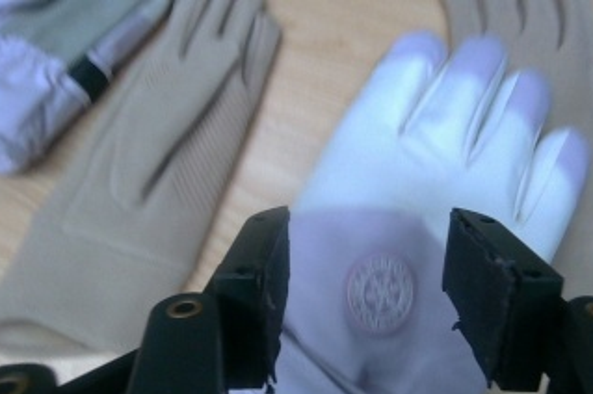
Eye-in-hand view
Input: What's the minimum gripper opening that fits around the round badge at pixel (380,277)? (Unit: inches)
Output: 1.0in
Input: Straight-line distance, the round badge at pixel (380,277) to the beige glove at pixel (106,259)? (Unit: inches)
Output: 5.5in
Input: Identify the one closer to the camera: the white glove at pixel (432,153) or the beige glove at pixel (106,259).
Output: the white glove
